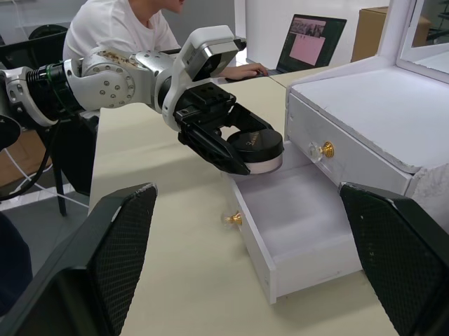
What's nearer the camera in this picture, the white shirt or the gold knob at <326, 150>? gold knob
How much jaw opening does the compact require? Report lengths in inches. 1.7
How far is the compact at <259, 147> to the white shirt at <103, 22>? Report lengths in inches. 33.0
